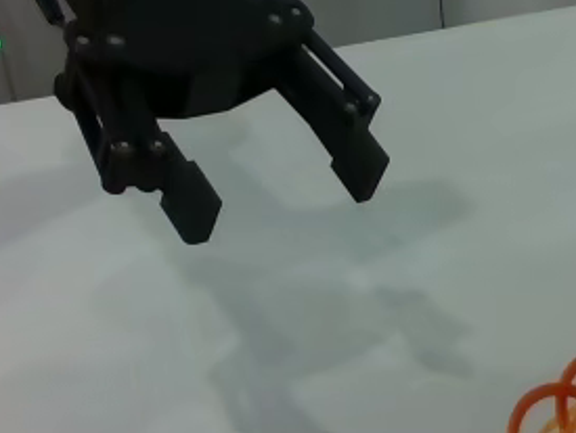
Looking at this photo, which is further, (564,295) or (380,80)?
(380,80)

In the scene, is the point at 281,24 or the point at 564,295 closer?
the point at 281,24

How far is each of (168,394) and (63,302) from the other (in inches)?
3.69

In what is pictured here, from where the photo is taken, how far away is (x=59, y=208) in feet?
2.099

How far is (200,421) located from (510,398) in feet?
0.368

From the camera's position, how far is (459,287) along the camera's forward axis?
0.525 m

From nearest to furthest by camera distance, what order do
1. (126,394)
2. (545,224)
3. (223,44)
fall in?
1. (223,44)
2. (126,394)
3. (545,224)

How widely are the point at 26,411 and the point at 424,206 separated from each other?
0.699 ft

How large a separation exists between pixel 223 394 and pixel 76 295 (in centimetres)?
11.0

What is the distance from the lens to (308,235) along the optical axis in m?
0.584

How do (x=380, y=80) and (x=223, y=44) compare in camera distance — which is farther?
(x=380, y=80)

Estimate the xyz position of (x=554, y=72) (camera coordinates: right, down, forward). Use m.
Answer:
(0.155, -0.085, 0.735)

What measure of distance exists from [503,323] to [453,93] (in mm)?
255

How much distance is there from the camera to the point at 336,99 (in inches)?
16.59

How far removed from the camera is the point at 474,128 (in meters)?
0.674

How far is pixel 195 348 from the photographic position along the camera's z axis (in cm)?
50.7

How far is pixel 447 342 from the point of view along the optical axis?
1.602ft

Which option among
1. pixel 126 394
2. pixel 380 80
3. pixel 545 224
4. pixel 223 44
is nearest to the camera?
pixel 223 44

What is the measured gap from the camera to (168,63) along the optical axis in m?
0.392

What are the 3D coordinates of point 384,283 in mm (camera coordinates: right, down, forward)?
(41, 28, 536)

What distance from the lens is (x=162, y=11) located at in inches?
15.78

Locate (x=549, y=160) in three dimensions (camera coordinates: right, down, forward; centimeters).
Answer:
(13.1, -2.9, 62.8)

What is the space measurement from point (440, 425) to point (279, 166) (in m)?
0.244
